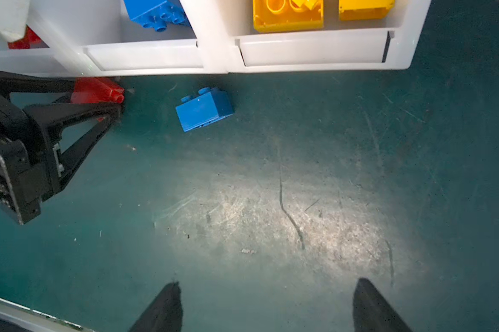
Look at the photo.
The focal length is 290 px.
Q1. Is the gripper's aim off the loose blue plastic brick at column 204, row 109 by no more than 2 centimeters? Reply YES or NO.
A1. NO.

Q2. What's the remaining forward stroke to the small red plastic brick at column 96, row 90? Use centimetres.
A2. 18.3 centimeters.

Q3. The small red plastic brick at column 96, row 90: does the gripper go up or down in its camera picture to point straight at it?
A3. Up.

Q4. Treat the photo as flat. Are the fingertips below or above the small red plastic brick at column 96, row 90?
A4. Below.

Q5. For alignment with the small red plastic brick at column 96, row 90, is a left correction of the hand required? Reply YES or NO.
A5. YES.

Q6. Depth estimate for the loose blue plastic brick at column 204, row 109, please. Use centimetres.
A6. 21.5 centimeters.

